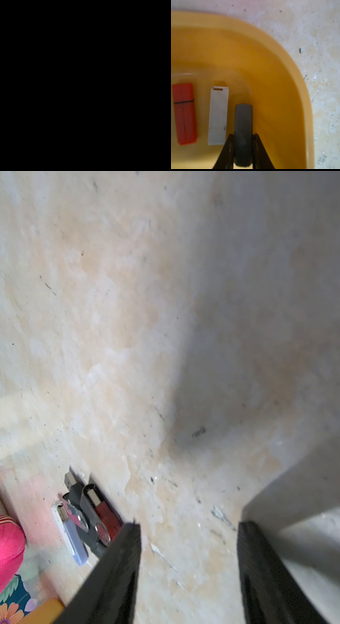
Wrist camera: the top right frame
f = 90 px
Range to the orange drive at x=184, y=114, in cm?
9.1 cm
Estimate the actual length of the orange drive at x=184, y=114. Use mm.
55 mm
